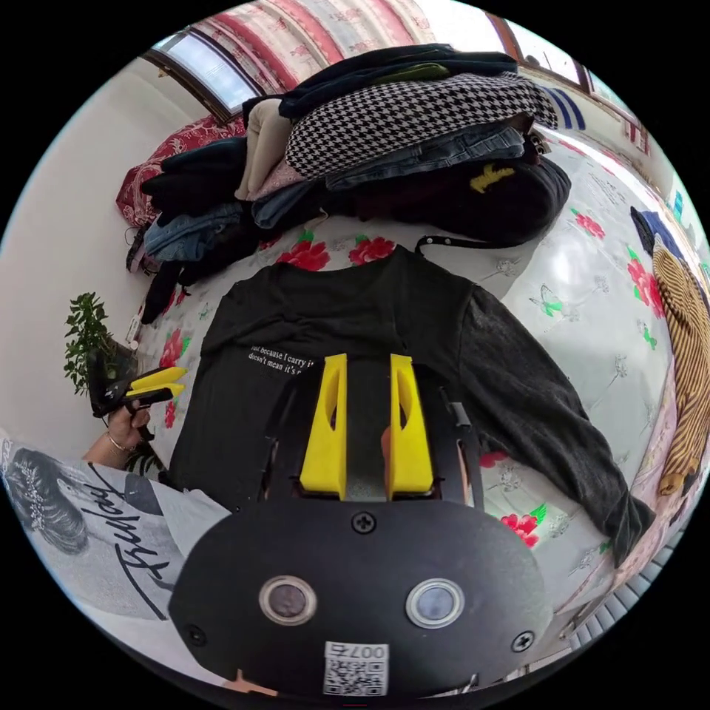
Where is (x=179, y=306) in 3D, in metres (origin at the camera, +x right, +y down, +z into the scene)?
(-0.693, -0.212, 0.627)

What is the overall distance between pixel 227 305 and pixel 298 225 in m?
0.28

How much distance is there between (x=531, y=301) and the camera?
0.23 meters

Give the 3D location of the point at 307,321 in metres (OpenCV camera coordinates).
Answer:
(-0.080, -0.066, 0.342)

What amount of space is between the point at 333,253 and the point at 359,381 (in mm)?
273

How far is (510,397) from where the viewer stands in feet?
0.63

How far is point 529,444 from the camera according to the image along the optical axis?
16.8 cm

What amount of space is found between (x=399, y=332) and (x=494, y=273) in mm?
181

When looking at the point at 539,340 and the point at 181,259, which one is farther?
the point at 181,259

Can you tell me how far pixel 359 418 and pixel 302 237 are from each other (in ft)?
1.42

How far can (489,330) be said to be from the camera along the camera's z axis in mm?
235

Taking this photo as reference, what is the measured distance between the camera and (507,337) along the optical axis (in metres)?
0.22

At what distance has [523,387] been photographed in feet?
0.62

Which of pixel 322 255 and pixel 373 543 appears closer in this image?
pixel 373 543

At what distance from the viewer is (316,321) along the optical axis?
334 mm

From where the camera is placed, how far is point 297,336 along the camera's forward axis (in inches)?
13.33
